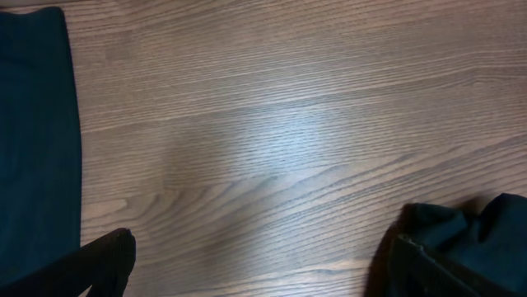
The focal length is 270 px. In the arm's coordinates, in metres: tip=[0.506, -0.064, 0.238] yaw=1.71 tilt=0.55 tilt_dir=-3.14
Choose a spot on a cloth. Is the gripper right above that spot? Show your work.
Cloth: pixel (41, 161)
Spot straight below the gripper: (246, 192)
Offset right in the picture ~ -0.242 m
Offset up in the picture ~ 0.035 m
Picture right, in the arm's axes = (cos(yaw), sin(yaw)) = (cos(1.71), sin(1.71)) = (-0.139, 0.990)
Picture up, in the arm's axes = (-sin(yaw), cos(yaw)) = (-0.990, -0.139)
Move = offset right * picture right + offset up * picture up = -0.242 * (-0.139, 0.990) + 0.035 * (-0.990, -0.139) = (-0.001, -0.244) m
New position = tip + move = (0.506, -0.064) + (-0.001, -0.244) = (0.505, -0.308) m
Length of the move = sqrt((-0.001)**2 + (-0.244)**2) = 0.244 m
Lined up (within 0.02 m)? 0.244 >= 0.02, so no
